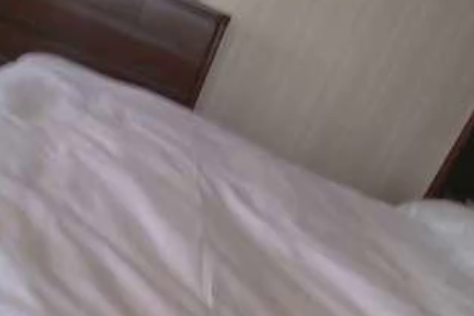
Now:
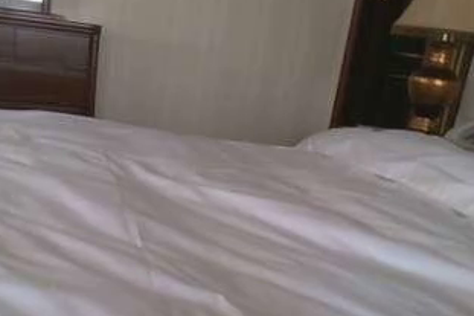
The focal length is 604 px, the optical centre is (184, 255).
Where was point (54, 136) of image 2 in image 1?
[149, 125]
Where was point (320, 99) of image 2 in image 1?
[429, 156]
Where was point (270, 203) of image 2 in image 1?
[369, 287]
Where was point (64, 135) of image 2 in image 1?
[161, 126]
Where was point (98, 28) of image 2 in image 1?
[227, 18]
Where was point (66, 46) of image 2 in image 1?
[189, 27]
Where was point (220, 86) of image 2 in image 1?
[330, 112]
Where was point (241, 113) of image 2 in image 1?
[343, 146]
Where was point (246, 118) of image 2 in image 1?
[346, 152]
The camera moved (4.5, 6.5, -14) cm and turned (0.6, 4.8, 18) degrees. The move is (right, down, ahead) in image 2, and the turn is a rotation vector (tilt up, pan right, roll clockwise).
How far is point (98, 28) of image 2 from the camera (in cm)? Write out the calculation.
Match in image 1: (227, 18)
Lens distortion: small
With the camera's turn undone = (227, 18) rotated by (-0.6, -4.8, -18) degrees = (103, 31)
Disparity in x = 103 - 98 = 5 px, too small to triangulate
Depth ≈ 291.2 cm
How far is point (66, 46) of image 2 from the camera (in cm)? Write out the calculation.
Match in image 1: (189, 27)
Lens distortion: small
With the camera's turn undone = (189, 27) rotated by (-0.6, -4.8, -18) degrees = (69, 50)
Disparity in y = 50 - 46 = 4 px, too small to triangulate
Depth ≈ 289.5 cm
